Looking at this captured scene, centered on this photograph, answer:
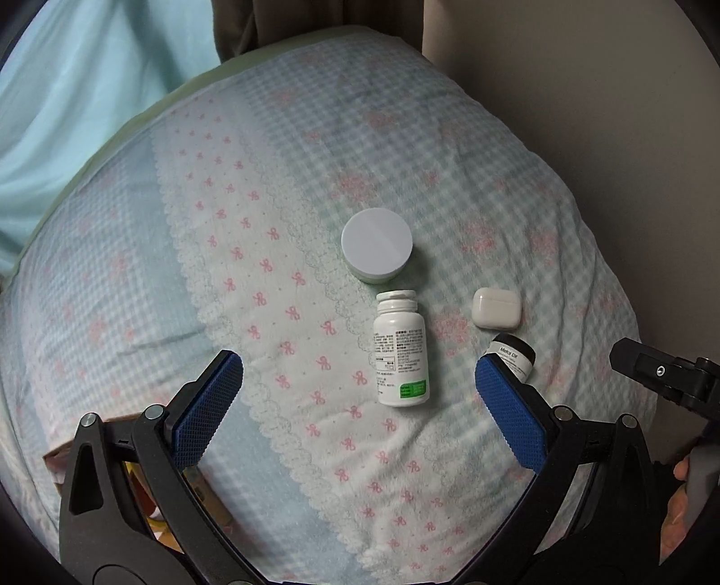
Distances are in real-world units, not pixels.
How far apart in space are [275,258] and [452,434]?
27.5 cm

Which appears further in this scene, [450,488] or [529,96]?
[529,96]

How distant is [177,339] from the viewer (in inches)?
10.73

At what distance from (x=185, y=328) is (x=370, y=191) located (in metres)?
0.275

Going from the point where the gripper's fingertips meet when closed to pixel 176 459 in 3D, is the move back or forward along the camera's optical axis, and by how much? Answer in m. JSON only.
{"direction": "back", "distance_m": 0.076}

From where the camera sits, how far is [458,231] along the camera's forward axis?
0.998 ft

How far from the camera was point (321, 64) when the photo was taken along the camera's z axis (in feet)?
1.236

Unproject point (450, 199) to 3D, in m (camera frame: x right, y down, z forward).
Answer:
(0.108, -0.091, 0.312)

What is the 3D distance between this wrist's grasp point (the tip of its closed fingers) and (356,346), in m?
0.153

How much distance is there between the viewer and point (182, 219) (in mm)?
309

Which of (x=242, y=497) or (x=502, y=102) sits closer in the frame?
(x=242, y=497)

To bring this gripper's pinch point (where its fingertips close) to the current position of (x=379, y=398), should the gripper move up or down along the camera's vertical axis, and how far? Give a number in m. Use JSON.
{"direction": "down", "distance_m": 0.080}

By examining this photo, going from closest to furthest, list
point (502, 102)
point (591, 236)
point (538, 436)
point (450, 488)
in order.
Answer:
point (538, 436) → point (450, 488) → point (591, 236) → point (502, 102)

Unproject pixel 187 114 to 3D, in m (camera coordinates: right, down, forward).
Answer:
(-0.303, -0.281, 0.355)

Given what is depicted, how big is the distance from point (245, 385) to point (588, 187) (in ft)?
2.152

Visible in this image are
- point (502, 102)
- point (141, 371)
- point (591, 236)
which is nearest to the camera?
point (141, 371)

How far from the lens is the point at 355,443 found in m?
0.253

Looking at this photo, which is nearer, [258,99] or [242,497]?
[242,497]

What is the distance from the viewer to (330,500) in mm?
231

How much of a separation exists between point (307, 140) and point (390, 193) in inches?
5.41

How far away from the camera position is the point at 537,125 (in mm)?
427

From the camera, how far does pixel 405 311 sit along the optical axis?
248mm

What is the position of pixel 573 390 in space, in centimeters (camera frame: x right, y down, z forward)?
(26.6, 14.4, 24.6)

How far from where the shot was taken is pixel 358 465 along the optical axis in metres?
0.244

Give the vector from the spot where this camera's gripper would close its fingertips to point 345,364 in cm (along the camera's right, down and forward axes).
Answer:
(-1.4, 5.7, 14.3)

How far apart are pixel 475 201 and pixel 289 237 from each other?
226 mm

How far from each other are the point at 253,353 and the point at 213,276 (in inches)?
3.98
